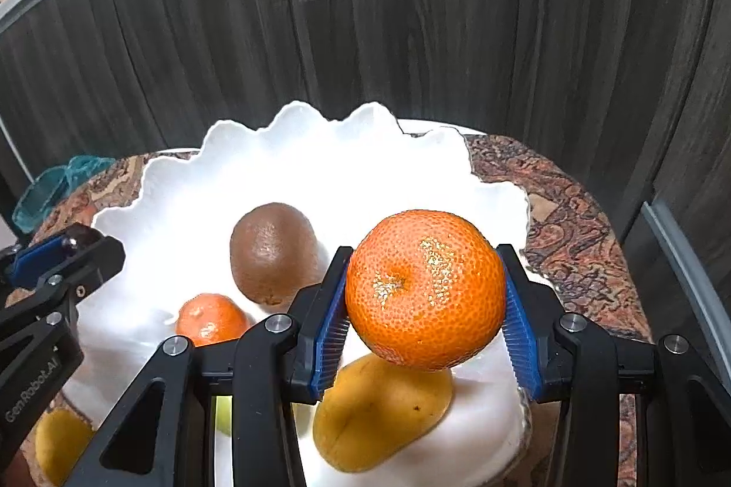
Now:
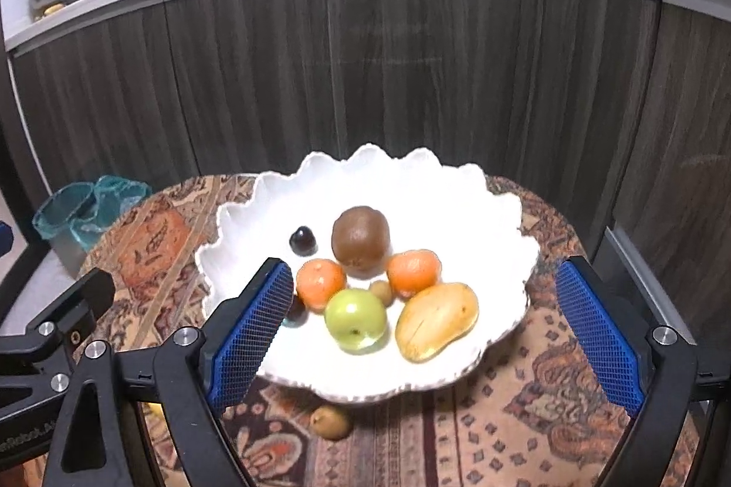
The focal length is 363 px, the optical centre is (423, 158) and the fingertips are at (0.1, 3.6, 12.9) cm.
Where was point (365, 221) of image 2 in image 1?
[274, 230]
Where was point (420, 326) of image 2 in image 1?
[347, 425]
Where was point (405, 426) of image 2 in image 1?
out of view
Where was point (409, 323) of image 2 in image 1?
[329, 421]
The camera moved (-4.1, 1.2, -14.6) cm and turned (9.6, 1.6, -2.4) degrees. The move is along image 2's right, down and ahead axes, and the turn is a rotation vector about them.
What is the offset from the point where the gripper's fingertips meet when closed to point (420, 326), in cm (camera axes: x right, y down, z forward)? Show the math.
In image 1: (347, 425)
Lens distortion: too large to triangulate
Depth by eye ~ 24.2 cm
Right of the camera ~ -0.2 cm
Down from the camera ~ 12.1 cm
Offset = (right, down, depth) - fingertips = (-0.2, 12.1, 24.2) - (0.1, 3.6, 12.9) = (-0.3, 8.5, 11.3) cm
Between the fingers? no
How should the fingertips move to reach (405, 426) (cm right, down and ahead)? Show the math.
In image 1: out of view, so can't triangulate
Depth by eye ~ 20.2 cm
Right of the camera ~ -1.3 cm
Down from the camera ~ 18.6 cm
Offset = (right, down, depth) - fingertips = (-1.3, 18.6, 20.2) - (0.1, 3.6, 12.9) = (-1.4, 15.0, 7.3) cm
Between the fingers? no
